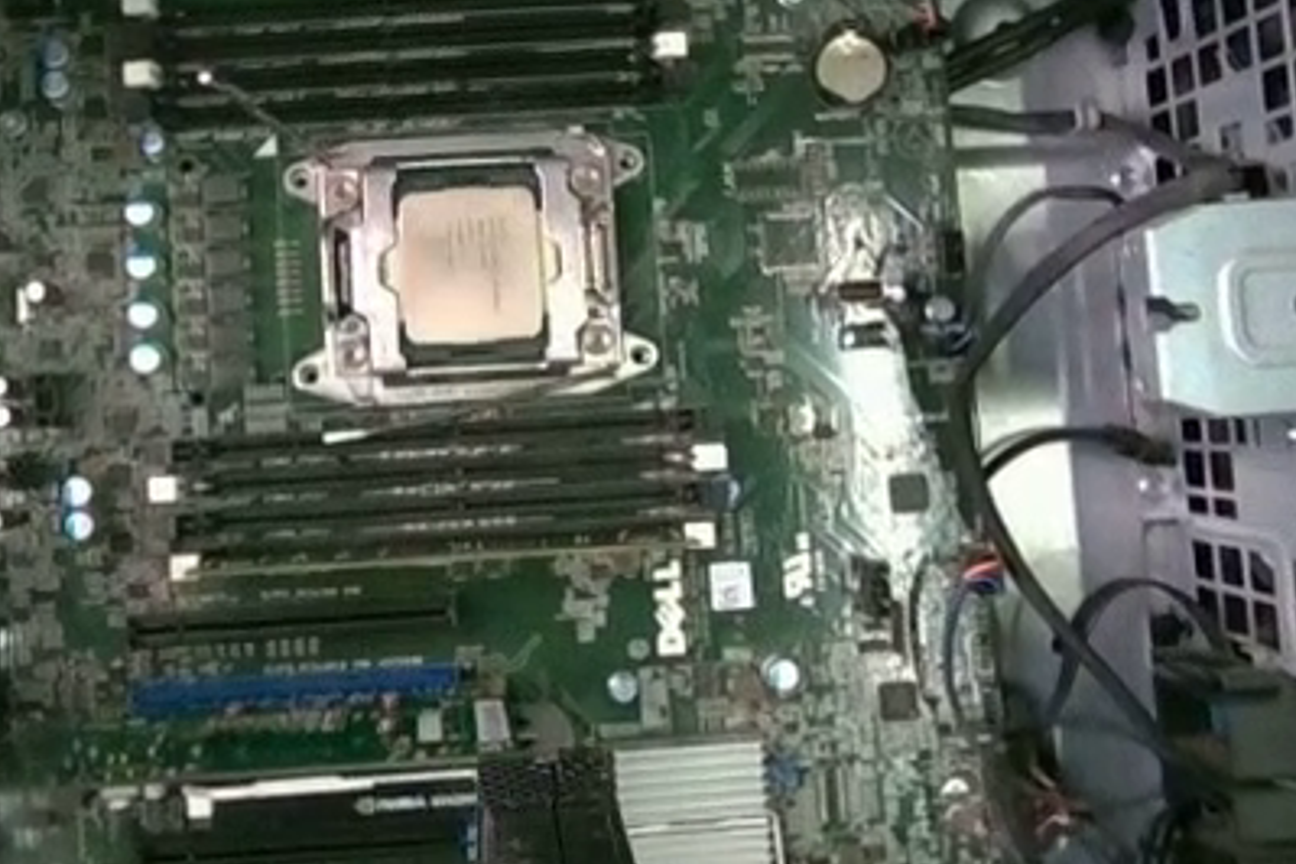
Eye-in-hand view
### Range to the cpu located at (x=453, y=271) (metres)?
0.361 m

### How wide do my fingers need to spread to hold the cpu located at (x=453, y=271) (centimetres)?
4.1 cm

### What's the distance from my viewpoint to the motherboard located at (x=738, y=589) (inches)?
14.3 in

